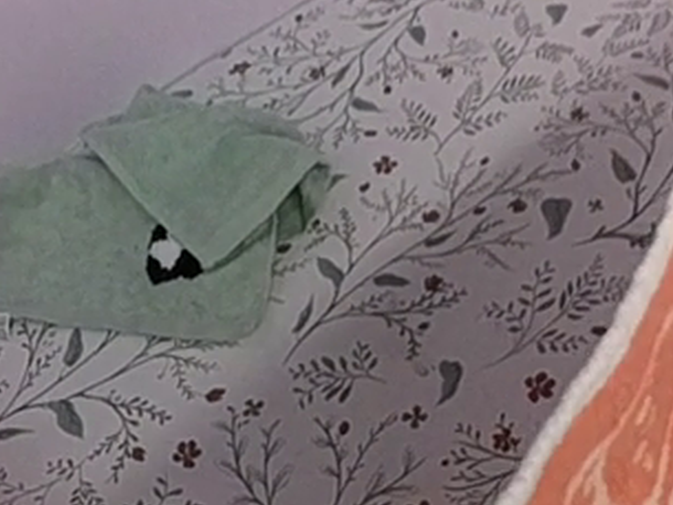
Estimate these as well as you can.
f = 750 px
1. For this image, determine the depth of the surface at column 102, row 239. Tell me briefly.
Estimated at 0.523m.
2. how far away is the surface at column 25, row 433 from the surface at column 146, row 342
Tell me briefly.
It's about 0.099m.
3. What's the distance from my viewpoint to the surface at column 323, row 426? Tell me briefly.
Depth: 0.400m.
4. Which is at less depth: the surface at column 54, row 206 or the surface at column 429, row 411? Tell me briefly.
I'd say the surface at column 429, row 411.
5. Along the viewing direction, how far away is the surface at column 276, row 347? Tell me briefly.
0.440m from the camera.
6. Quick check: how far is the surface at column 102, row 239 from the surface at column 429, row 411? Tell me briefly.
~0.271m
